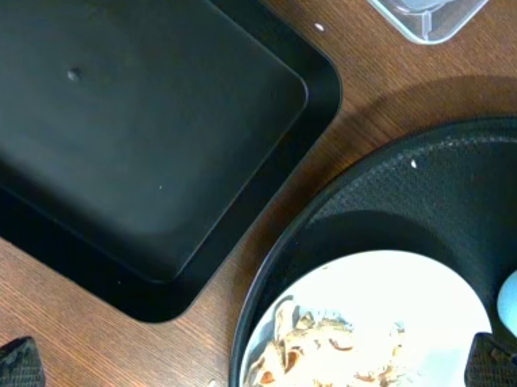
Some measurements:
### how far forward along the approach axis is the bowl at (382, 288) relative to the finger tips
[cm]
around 18.4 centimeters

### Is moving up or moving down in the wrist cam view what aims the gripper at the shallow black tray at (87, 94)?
up

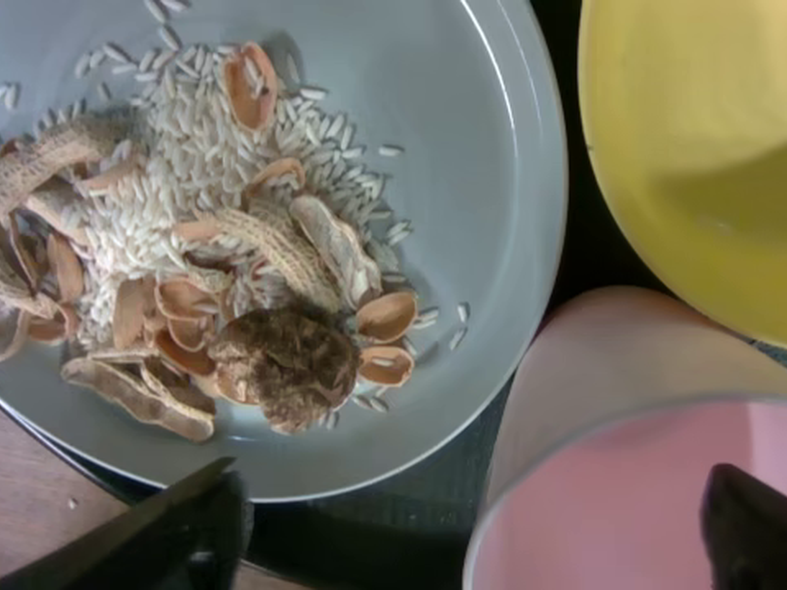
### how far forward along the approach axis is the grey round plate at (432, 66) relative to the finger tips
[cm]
around 7.5 centimeters

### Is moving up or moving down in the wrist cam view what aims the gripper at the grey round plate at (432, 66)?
up

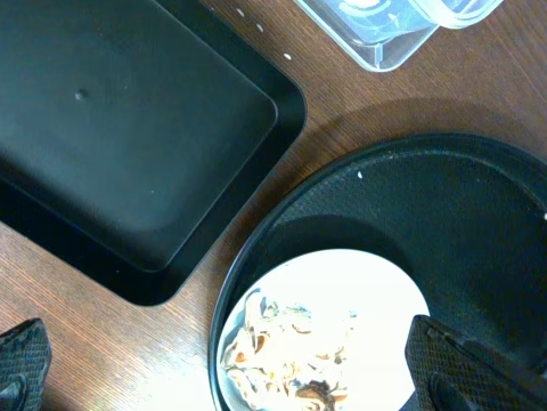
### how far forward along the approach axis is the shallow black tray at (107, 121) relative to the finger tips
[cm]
around 19.9 centimeters

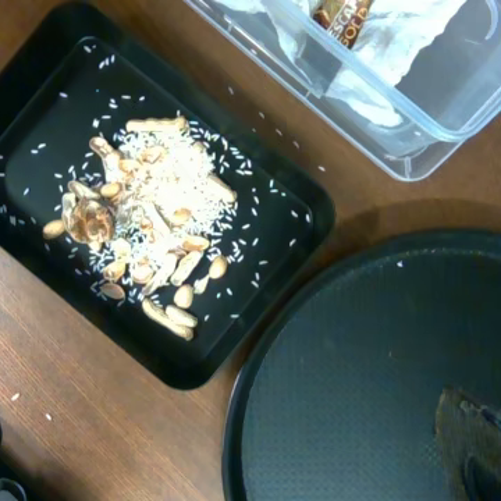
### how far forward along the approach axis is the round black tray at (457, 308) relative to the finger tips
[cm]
around 24.2 centimeters

